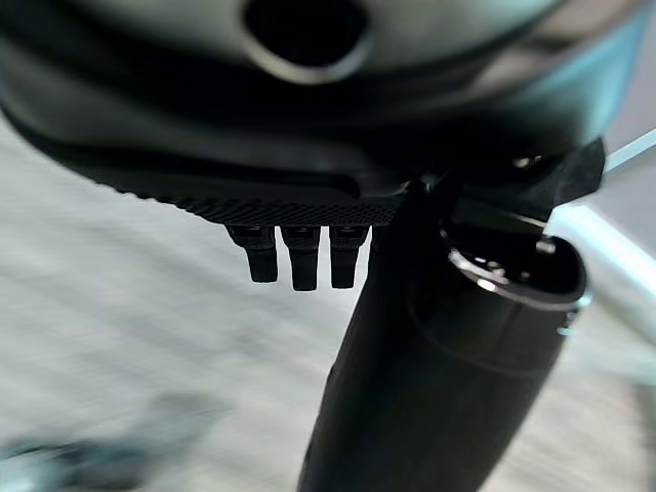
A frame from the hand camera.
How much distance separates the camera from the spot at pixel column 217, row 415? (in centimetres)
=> 53.4 centimetres
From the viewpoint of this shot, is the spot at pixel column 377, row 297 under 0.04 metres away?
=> No
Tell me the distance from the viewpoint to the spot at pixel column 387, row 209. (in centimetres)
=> 8.3 centimetres
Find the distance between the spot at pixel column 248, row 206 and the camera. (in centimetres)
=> 7.7 centimetres
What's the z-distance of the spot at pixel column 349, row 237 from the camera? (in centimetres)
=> 13.8 centimetres
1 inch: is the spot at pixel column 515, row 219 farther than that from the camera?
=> Yes
